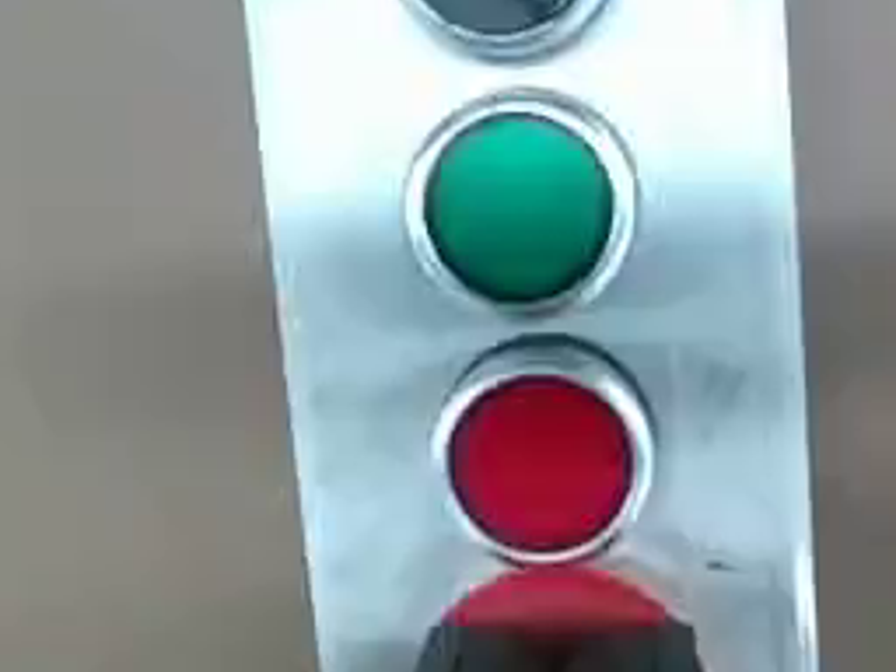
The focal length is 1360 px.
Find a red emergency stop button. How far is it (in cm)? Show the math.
Pixel: (547, 435)
Edge pixels: (544, 341), (544, 561)
Apparent size = 561 - 341 = 220 px
True size: about 2.8 cm
Depth = focal length * true size / apparent size = 1360 * 2.8 / 220 = 17.3 cm
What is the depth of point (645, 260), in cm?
18.0
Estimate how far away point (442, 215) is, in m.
0.171
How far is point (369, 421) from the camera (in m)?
0.181
